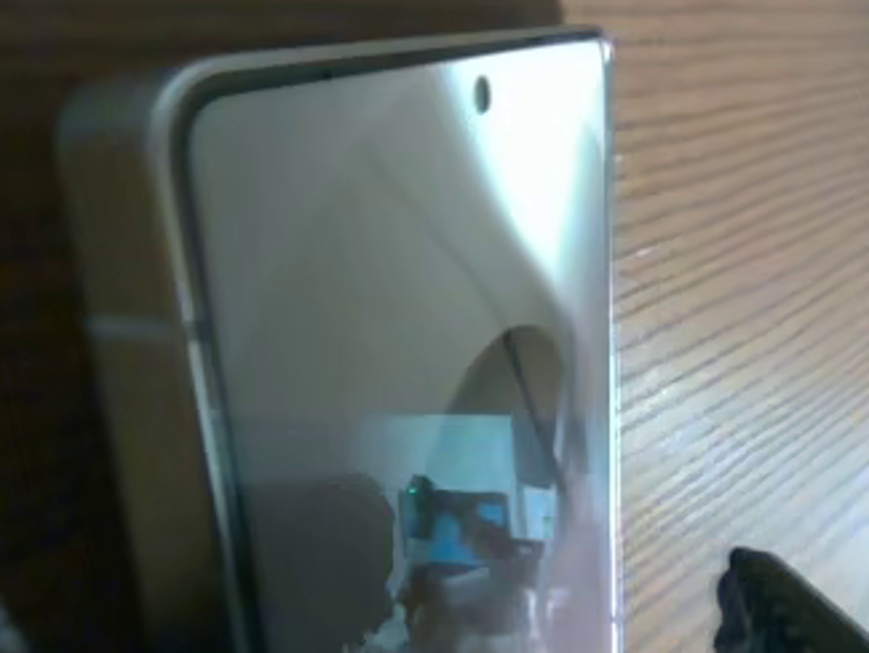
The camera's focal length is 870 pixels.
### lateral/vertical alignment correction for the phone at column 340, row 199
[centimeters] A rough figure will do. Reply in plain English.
The offset is 1cm left and 5cm up.

